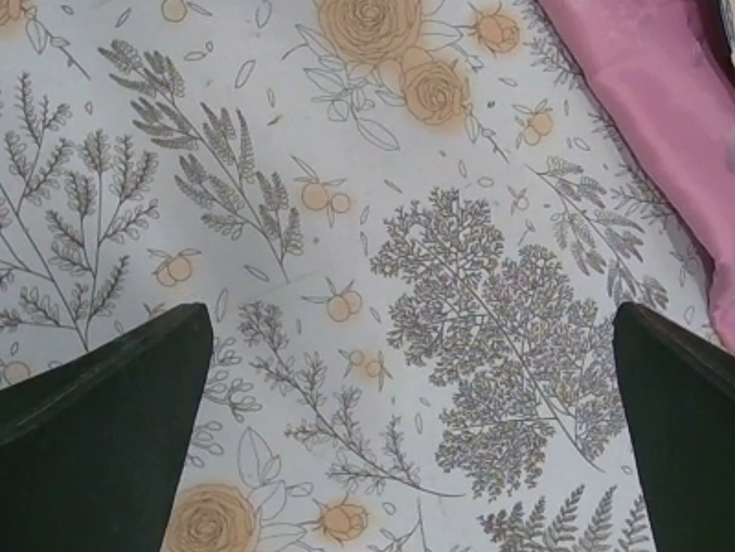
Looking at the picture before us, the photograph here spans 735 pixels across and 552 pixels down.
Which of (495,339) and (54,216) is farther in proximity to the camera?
(495,339)

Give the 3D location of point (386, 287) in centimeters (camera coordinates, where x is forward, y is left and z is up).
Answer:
(30.8, -0.9, -0.5)

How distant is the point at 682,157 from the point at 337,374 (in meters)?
0.181

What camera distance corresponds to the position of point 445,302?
0.315 metres

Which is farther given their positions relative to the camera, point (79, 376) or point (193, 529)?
point (193, 529)

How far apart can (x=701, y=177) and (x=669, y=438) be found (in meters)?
0.237

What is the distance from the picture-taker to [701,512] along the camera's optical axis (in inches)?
4.03

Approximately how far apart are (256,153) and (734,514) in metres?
0.230

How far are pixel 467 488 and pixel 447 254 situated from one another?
107 millimetres

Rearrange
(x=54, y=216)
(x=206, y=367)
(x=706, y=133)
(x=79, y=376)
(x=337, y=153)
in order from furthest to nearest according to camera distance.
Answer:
(x=706, y=133) → (x=337, y=153) → (x=54, y=216) → (x=206, y=367) → (x=79, y=376)

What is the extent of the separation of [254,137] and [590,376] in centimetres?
18.8

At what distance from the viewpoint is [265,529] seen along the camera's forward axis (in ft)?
1.017

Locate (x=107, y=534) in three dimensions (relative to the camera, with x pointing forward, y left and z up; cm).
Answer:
(10.6, 3.6, -3.6)

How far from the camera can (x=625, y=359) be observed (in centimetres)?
13.9

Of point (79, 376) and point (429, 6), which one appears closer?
point (79, 376)

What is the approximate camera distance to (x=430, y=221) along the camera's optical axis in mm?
308

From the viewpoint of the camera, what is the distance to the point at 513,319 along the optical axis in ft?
1.061

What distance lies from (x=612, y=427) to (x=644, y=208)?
0.106 m

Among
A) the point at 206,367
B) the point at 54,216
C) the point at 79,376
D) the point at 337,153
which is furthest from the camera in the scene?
the point at 337,153

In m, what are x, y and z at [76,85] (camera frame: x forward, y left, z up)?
(0.269, 0.107, 0.070)

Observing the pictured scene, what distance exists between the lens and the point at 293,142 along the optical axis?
29.0cm

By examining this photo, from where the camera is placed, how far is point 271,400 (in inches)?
11.92

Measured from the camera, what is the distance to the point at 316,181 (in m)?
0.294
